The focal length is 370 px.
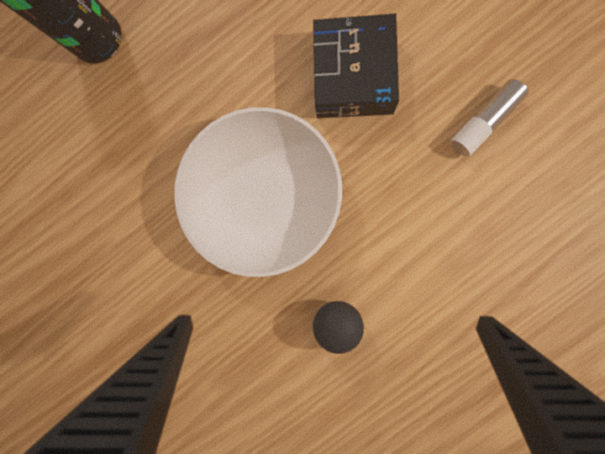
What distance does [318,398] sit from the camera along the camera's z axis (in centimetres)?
33.2

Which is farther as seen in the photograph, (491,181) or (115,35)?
(115,35)

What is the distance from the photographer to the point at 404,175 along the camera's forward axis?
0.34 meters

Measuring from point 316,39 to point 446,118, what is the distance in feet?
0.44

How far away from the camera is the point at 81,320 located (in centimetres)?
35.8

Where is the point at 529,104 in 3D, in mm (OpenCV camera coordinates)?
(198, -107, 327)

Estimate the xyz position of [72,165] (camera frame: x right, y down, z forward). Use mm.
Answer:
(-225, -60, 367)

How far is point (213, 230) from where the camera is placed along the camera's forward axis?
0.34 m

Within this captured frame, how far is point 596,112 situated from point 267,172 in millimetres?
288

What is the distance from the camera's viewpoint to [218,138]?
0.33 meters

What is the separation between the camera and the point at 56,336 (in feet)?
1.18

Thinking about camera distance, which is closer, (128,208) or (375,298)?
(375,298)

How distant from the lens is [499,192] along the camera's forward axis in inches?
12.83

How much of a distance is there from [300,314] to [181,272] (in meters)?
0.12

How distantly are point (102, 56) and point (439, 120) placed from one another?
0.32 meters

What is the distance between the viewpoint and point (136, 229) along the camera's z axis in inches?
14.06
